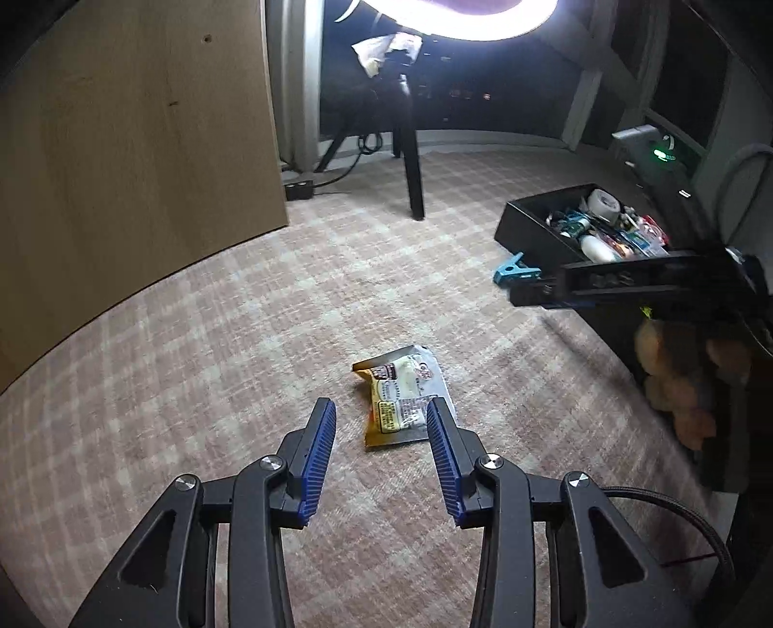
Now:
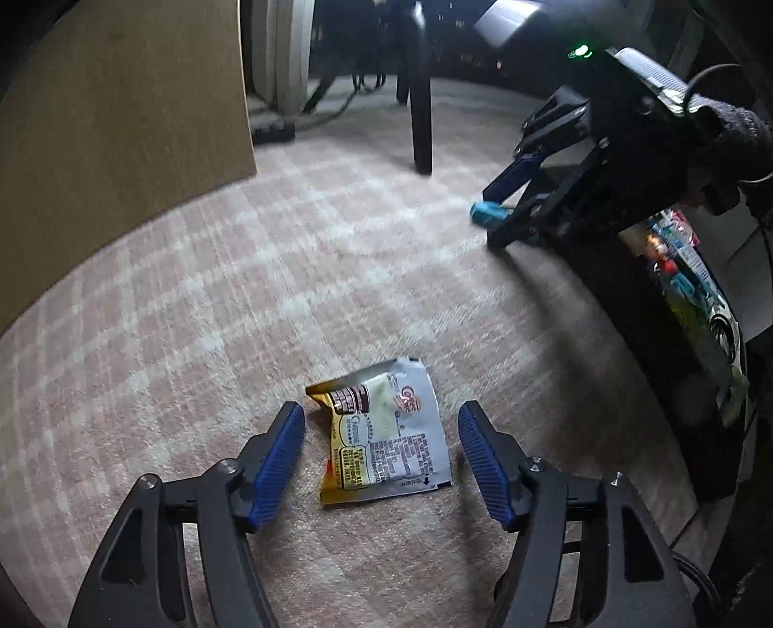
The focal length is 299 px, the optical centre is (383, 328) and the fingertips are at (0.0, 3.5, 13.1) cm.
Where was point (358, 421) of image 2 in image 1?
[389, 384]
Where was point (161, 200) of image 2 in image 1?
[215, 243]
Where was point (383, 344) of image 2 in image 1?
[396, 339]
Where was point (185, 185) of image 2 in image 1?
[234, 232]
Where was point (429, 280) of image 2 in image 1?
[427, 296]
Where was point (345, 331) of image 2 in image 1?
[369, 332]
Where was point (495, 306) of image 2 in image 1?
[477, 311]
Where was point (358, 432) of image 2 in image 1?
[389, 392]
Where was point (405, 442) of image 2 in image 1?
[424, 400]
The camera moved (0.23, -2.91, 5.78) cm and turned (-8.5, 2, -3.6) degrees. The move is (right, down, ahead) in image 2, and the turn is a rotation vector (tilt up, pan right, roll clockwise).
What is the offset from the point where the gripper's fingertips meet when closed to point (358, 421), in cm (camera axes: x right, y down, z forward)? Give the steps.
Match in image 1: (389, 384)
Lens distortion: small
Corrected for the turn = (389, 384) rotated by (8.5, -2, 3.6) degrees = (376, 339)
Parallax in y = 339 - 421 = -82 px
Pixels from centre = 339 - 328 = 11 px
Depth = (focal length × move down - pixels from centre × move ahead) / parallax = (299 × (-2.91) - 11 × 5.78) / (-82) = (-870.09 - 63.58) / (-82) = -933.67 / (-82) = 11.4 cm
Right of the camera ≈ -1.0 cm
Down from the camera ≈ 3.7 cm
Offset = (right, down, depth) - fingertips = (-1.0, 3.7, 11.4) - (0.0, 3.5, 13.1) = (-1.0, 0.2, -1.7) cm
Between the fingers? yes
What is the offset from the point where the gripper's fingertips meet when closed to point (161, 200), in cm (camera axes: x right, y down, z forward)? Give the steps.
Match in image 1: (215, 243)
Lens distortion: too large to triangulate
Depth by eye ≈ 15.1 cm
Right of the camera ≈ -15.5 cm
Down from the camera ≈ -8.9 cm
Offset = (right, down, depth) - fingertips = (-15.5, -8.9, 15.1) - (0.0, 3.5, 13.1) = (-15.5, -12.4, 2.0) cm
Between the fingers? no
